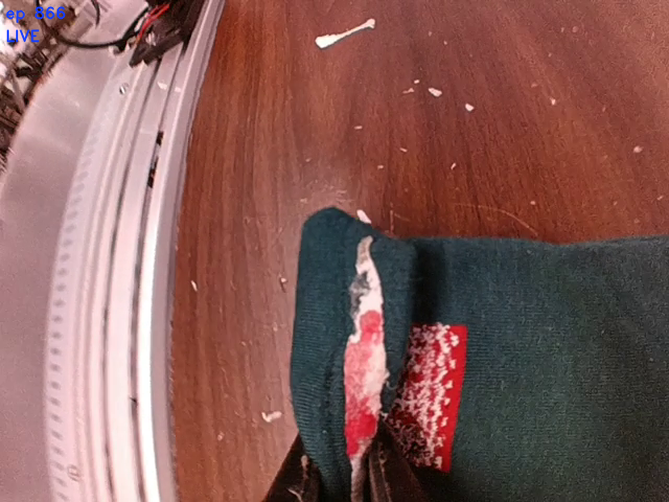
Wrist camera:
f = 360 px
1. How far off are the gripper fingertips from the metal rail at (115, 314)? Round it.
14 centimetres
